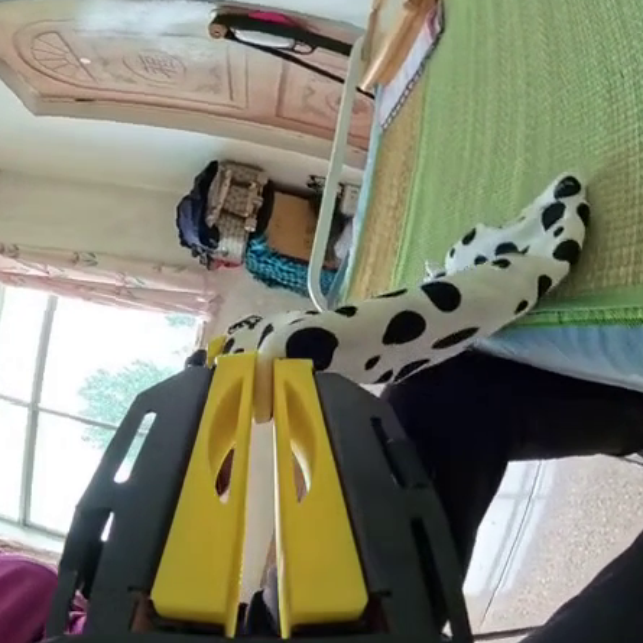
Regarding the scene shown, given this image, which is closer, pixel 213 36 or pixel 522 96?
pixel 522 96

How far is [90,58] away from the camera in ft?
4.84

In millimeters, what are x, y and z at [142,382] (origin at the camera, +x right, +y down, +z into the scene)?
(-1470, 482, 3090)

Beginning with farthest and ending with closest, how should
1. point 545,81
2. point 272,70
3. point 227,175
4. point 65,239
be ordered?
point 65,239, point 227,175, point 272,70, point 545,81

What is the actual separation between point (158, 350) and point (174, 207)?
115.7cm

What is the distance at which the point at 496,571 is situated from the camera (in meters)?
1.12

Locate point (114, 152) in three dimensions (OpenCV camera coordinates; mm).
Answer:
(-1340, -1175, 2388)

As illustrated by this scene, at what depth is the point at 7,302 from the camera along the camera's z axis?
2.90m

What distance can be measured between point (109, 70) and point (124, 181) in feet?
4.46

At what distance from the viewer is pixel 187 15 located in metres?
1.21

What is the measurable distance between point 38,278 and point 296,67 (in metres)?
2.62

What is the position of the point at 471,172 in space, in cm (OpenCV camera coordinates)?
(19.6, -19.3, 49.7)

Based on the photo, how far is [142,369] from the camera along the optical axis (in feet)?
10.20

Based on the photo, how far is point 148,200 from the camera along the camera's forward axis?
2.94 meters

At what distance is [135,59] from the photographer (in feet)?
4.96

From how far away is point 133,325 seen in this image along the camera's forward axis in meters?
3.08

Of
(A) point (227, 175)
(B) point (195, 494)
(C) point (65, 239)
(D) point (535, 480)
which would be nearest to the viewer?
(B) point (195, 494)

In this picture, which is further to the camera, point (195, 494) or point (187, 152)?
point (187, 152)

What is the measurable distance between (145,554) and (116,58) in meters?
2.10

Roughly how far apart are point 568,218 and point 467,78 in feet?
1.30

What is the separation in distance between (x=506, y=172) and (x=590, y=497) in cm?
92.6

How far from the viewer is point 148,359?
10.202 feet

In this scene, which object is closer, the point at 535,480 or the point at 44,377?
the point at 535,480
